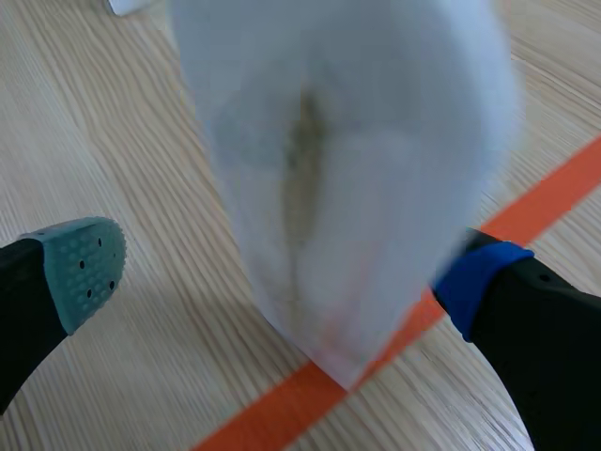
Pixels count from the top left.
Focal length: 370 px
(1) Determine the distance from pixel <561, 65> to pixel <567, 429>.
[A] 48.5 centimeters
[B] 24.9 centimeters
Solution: [B] 24.9 centimeters
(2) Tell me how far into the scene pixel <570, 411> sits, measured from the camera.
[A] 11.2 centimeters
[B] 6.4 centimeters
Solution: [B] 6.4 centimeters
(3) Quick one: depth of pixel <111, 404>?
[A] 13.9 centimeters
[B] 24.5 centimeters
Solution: [A] 13.9 centimeters
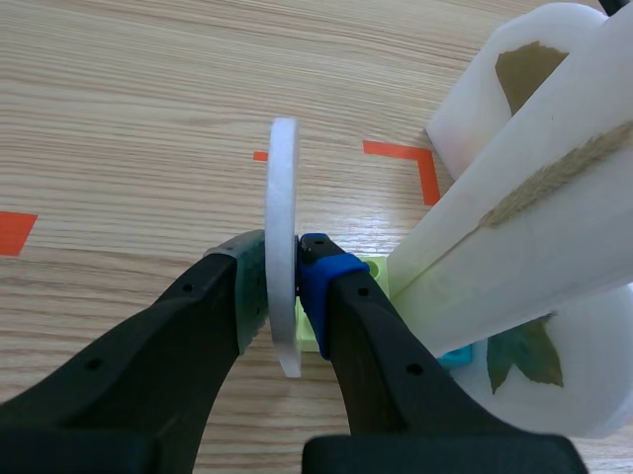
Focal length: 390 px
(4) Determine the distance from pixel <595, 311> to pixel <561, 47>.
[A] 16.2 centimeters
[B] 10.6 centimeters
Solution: [B] 10.6 centimeters
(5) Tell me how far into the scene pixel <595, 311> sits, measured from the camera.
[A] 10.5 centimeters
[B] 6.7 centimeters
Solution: [A] 10.5 centimeters
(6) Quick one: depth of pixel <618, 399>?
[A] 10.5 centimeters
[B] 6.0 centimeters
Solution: [A] 10.5 centimeters
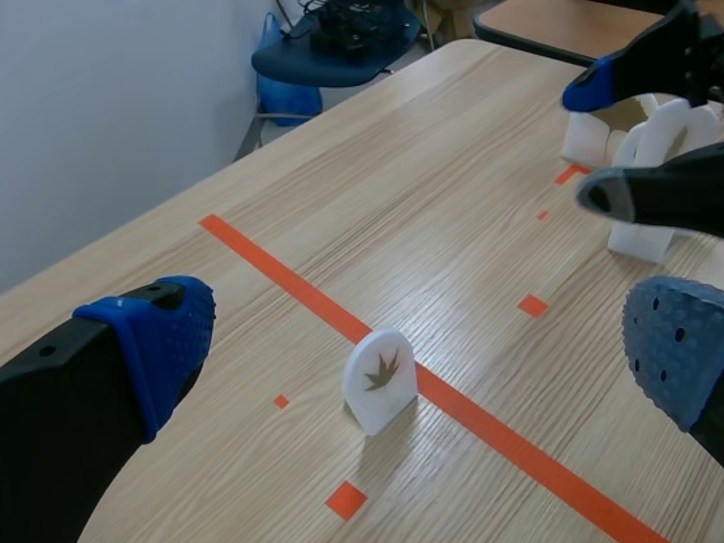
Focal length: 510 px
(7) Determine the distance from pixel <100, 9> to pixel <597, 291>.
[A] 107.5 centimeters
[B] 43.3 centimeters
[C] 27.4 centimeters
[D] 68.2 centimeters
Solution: [A] 107.5 centimeters
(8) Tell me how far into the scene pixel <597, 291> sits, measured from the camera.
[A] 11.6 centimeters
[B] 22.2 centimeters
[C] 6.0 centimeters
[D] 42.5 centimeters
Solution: [D] 42.5 centimeters
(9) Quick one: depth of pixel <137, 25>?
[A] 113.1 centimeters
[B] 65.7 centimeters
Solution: [A] 113.1 centimeters
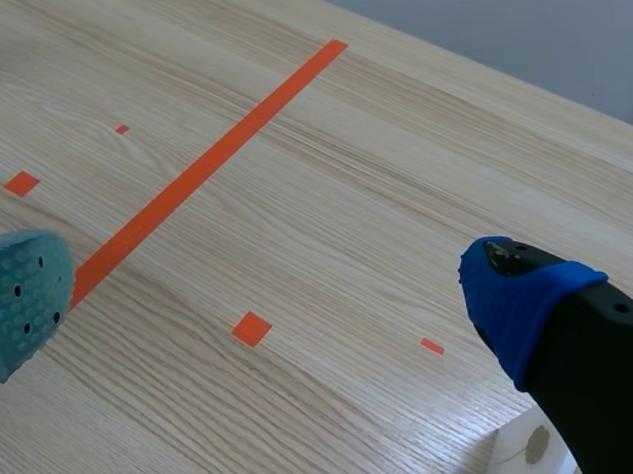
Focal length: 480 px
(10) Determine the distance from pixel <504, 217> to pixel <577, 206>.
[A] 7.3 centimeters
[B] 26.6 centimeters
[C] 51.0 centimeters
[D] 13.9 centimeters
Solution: [A] 7.3 centimeters
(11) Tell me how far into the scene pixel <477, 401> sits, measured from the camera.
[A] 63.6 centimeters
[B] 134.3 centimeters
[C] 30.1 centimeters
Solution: [C] 30.1 centimeters
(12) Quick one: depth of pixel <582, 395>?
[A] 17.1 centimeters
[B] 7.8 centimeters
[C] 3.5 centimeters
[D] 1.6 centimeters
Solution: [B] 7.8 centimeters
